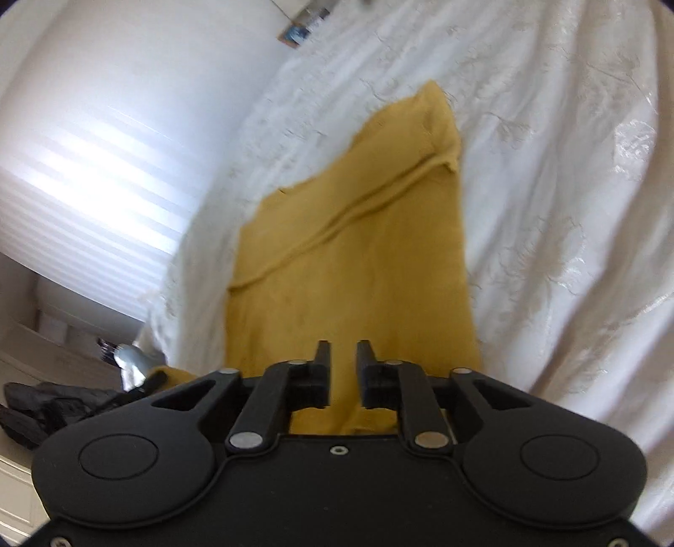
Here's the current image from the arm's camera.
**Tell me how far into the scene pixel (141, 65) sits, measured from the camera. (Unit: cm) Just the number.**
108.3

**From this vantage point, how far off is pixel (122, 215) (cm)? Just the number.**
131.4

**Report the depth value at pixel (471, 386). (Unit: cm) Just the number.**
7.8

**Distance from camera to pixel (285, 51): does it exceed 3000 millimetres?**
no

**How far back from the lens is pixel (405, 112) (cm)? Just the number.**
33.7

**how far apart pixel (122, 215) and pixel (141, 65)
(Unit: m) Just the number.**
0.803

